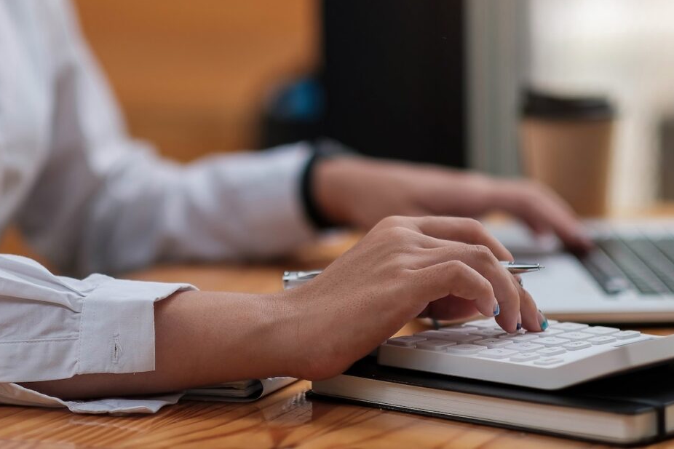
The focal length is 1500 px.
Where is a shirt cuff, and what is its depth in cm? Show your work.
Location: (120, 325)
Opposite edges: (93, 372), (144, 281)
Size in the image = sqrt((144 - 93)^2 + (372 - 281)^2) = 104 px
Real size ≈ 5.2 cm
Distance = focal length * real size / size in the image = 1500 * 5.2 / 104 = 75.0 cm
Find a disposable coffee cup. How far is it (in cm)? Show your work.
Location: (569, 148)
Opposite edges: (549, 94), (597, 215)
Size in the image = sqrt((597 - 549)^2 + (215 - 94)^2) = 130 px
Real size ≈ 10.8 cm
Distance = focal length * real size / size in the image = 1500 * 10.8 / 130 = 124.6 cm
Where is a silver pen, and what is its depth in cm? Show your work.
Location: (312, 273)
Opposite edges: (282, 278), (541, 265)
Size in the image = sqrt((541 - 282)^2 + (278 - 265)^2) = 259 px
Real size ≈ 13.4 cm
Distance = focal length * real size / size in the image = 1500 * 13.4 / 259 = 77.6 cm
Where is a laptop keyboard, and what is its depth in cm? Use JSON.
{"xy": [665, 267], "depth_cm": 98.5}
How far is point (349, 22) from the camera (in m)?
1.522
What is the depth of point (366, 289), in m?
0.730
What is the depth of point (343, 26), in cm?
152.4
